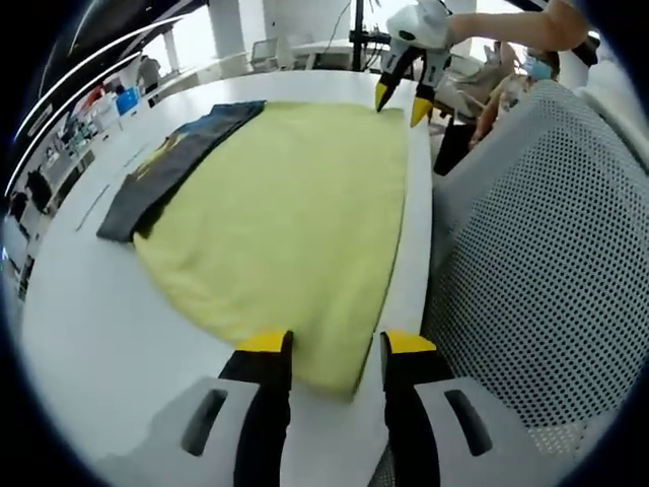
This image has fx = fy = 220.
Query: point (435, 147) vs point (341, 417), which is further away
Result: Point (435, 147).
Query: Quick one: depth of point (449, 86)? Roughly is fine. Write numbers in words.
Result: One hundred nine centimetres.
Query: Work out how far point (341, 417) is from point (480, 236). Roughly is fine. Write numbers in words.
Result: Fifteen centimetres.
